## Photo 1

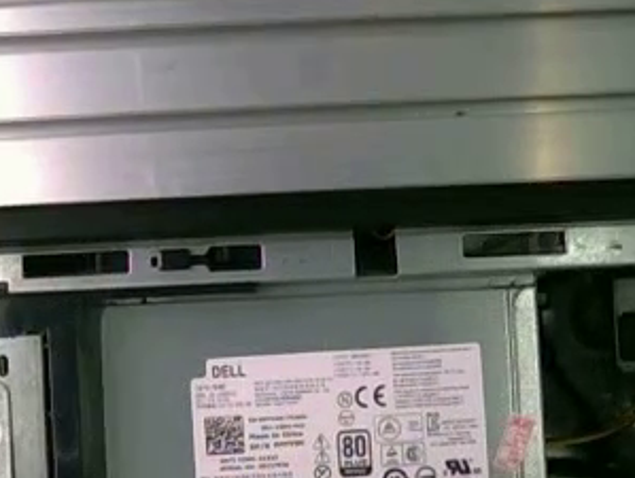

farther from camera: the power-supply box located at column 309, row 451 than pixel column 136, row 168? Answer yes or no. No
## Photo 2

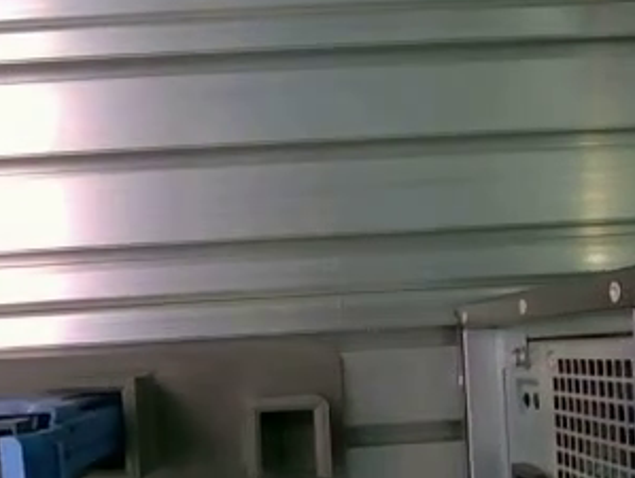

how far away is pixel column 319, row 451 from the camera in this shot Approximately 29.6 cm
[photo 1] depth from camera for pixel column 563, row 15 Approximately 40.9 cm
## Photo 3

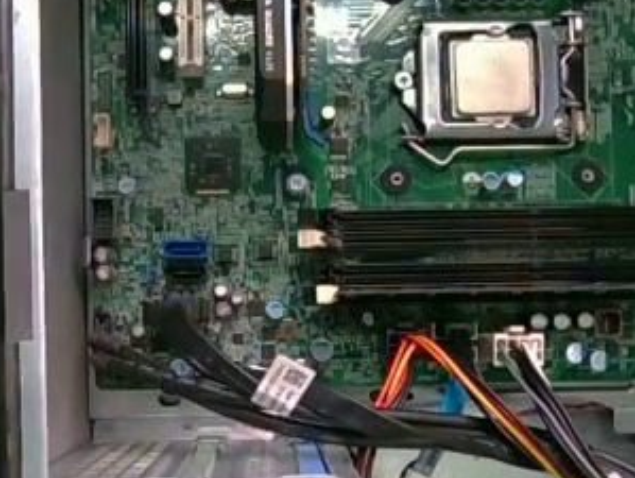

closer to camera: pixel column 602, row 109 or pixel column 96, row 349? Pixel column 96, row 349
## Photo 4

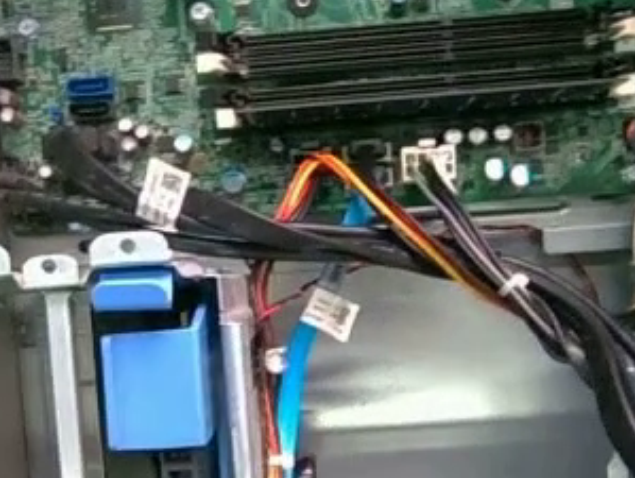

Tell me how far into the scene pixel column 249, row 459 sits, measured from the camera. Approximately 19.3 cm
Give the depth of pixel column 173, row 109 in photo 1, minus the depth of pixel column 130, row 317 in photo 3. 6.7 cm
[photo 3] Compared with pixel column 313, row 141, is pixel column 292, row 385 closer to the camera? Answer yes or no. Yes
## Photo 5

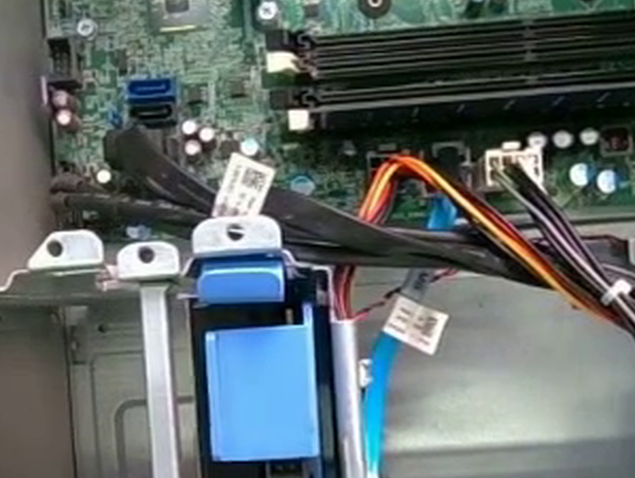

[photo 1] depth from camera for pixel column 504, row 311 Approximately 22.6 cm
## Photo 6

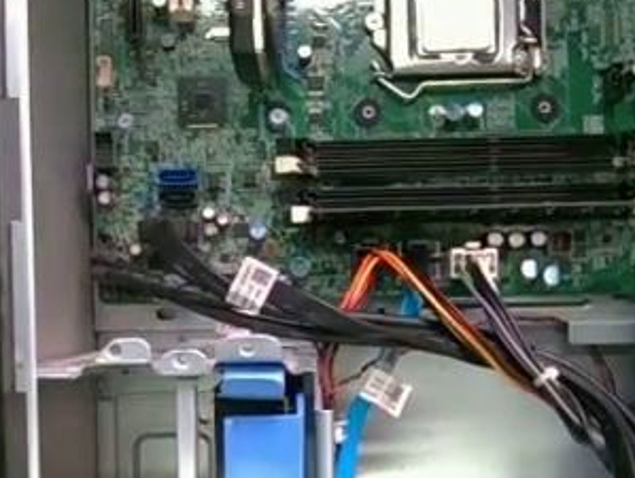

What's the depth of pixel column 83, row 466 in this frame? Approximately 34.2 cm
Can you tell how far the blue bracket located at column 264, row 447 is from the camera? Approximately 22.1 cm
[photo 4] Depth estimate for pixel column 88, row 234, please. Approximately 32.8 cm
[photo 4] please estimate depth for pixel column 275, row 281 Approximately 27.8 cm
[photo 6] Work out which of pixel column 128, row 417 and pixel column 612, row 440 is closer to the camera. Pixel column 612, row 440
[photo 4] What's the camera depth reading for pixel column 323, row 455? Approximately 33.5 cm
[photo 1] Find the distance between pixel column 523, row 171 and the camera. Approximately 39.7 cm
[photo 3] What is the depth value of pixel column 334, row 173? Approximately 33.3 cm
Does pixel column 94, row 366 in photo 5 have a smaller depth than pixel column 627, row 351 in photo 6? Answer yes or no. Yes
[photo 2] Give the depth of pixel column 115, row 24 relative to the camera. Approximately 35.7 cm
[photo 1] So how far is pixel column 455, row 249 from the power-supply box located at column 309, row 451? Approximately 6.5 cm
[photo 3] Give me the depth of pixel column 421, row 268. Approximately 32.3 cm
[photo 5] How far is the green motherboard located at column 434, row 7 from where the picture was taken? Approximately 31.3 cm
